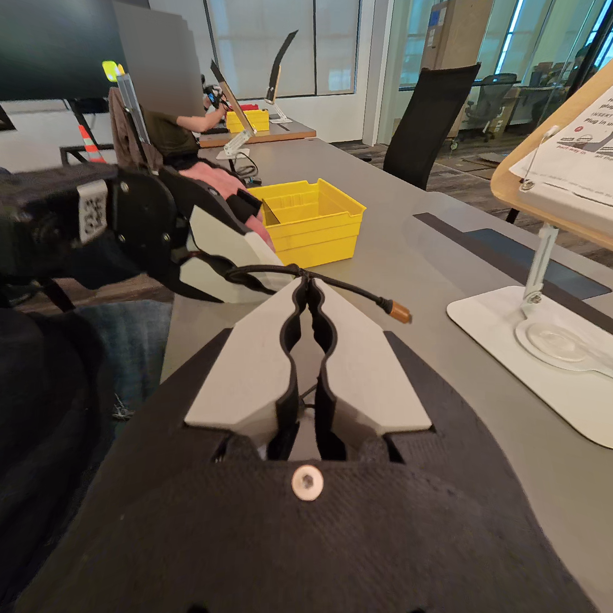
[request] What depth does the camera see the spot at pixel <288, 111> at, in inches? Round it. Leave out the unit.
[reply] 171
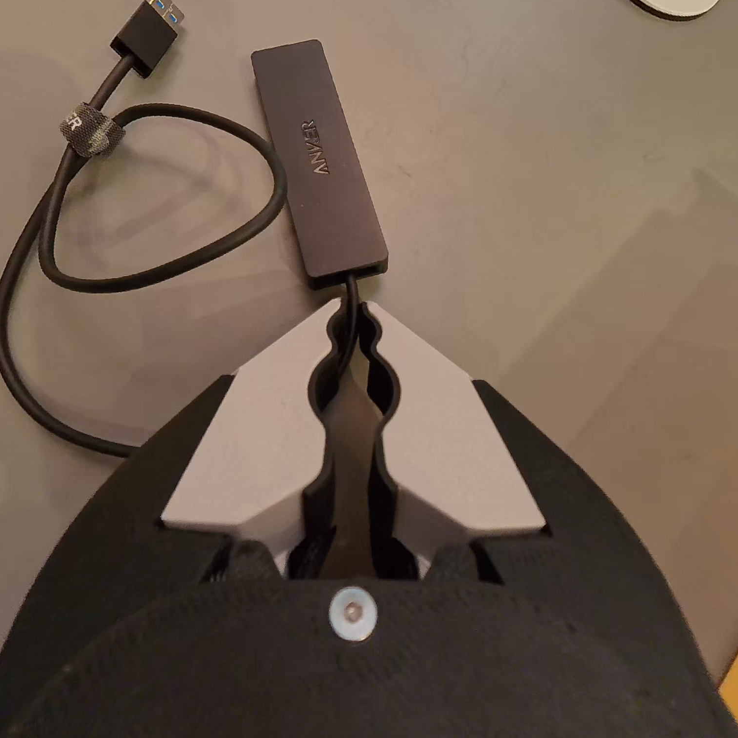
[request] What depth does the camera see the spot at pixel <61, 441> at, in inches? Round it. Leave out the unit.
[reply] 5
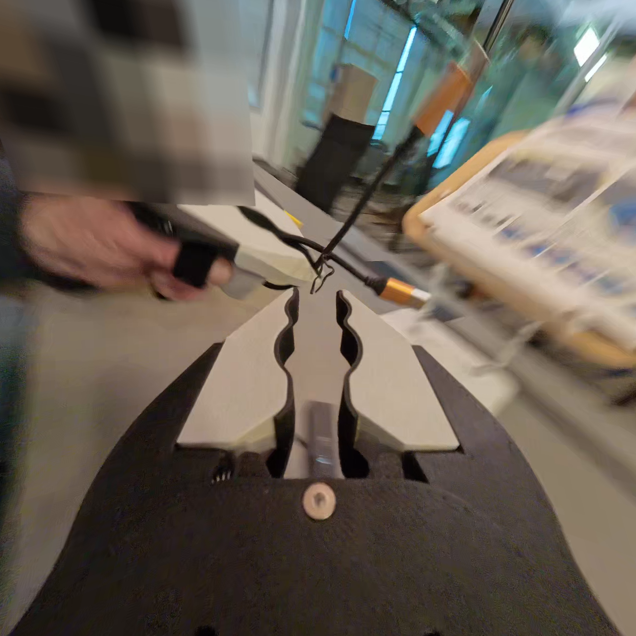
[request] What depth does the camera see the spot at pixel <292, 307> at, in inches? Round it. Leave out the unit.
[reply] 5
